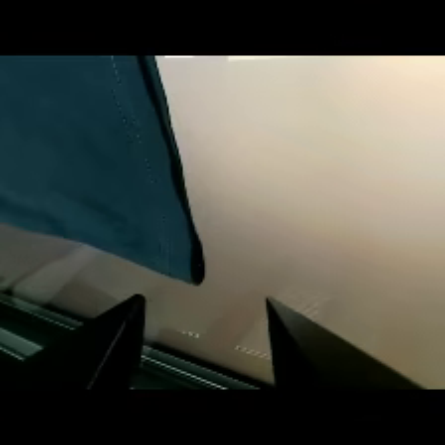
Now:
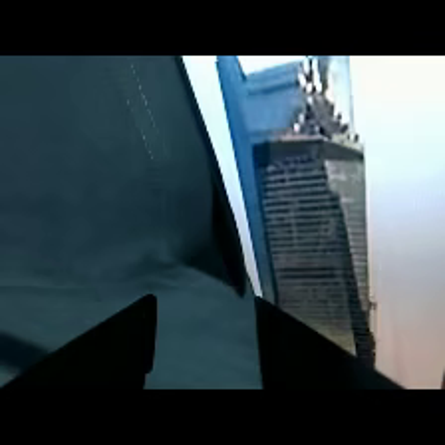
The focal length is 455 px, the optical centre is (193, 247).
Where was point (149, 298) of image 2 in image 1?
on the gripper
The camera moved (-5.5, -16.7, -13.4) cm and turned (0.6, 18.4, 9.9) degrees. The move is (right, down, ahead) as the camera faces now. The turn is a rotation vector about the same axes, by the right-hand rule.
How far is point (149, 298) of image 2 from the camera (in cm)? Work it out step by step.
Match in image 1: it moves with the camera, so can't triangulate
Estimated depth: about 16.0 cm
